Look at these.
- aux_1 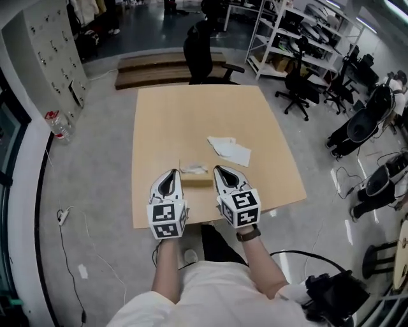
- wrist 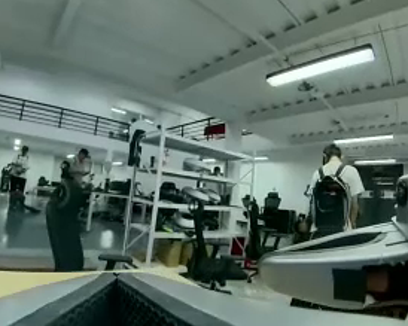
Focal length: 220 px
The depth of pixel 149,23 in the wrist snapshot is 2.02 meters.
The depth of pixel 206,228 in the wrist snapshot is 3.42 meters.
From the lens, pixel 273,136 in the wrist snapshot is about 5.34 meters away.
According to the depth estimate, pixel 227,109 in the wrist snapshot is 4.16 meters from the camera.
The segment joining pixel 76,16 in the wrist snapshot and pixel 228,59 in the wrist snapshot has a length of 1.77 meters.
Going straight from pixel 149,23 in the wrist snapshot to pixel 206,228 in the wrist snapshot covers 2.80 meters.
